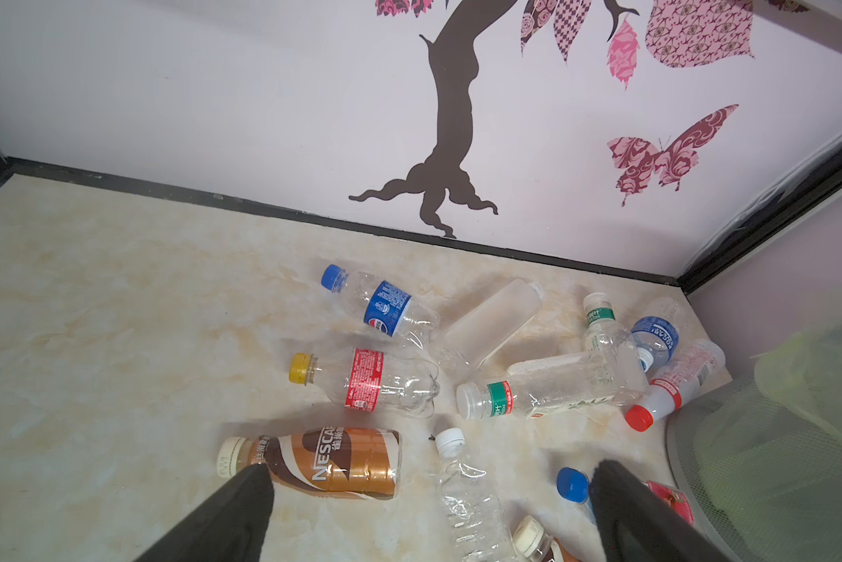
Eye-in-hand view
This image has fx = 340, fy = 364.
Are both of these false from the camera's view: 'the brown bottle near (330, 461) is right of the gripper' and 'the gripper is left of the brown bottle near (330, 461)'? Yes.
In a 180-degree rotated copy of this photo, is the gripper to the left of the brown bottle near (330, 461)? Yes.
